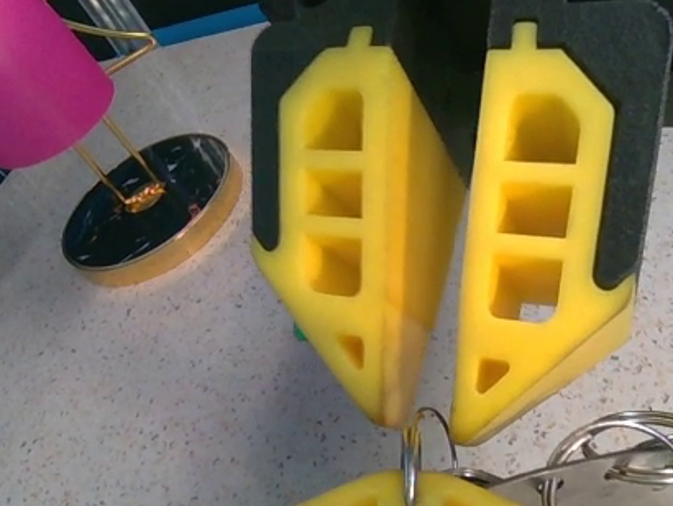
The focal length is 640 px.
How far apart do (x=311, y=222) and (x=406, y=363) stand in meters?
0.030

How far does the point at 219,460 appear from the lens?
1.179 ft

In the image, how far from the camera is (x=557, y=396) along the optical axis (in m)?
0.299

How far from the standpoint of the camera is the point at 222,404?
0.385 metres

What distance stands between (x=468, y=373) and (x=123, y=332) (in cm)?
40.9

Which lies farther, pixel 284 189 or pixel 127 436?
pixel 127 436

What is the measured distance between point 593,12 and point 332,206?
5.3 cm

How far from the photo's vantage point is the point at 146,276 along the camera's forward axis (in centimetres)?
49.4

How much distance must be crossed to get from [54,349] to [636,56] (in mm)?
483

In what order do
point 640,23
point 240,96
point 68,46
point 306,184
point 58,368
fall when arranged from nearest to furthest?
point 640,23
point 306,184
point 68,46
point 58,368
point 240,96

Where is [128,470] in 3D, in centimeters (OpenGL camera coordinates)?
(-12.1, -12.8, -38.2)

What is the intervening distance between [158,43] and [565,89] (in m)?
0.814

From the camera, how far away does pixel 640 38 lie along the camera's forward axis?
84 millimetres

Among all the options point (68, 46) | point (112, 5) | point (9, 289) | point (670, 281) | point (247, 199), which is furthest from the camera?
point (112, 5)

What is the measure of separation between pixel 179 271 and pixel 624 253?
1.413 ft

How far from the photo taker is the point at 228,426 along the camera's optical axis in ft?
1.224

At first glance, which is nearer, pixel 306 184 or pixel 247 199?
pixel 306 184

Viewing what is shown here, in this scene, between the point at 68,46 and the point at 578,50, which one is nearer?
the point at 578,50

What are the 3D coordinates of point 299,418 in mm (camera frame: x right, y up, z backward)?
(-20, -92, -356)

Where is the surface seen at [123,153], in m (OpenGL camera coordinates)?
(-0.206, 0.097, -0.651)

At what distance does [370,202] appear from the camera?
4.09 inches

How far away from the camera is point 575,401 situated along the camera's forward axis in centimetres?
29.4

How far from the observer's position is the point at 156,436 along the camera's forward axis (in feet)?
1.282
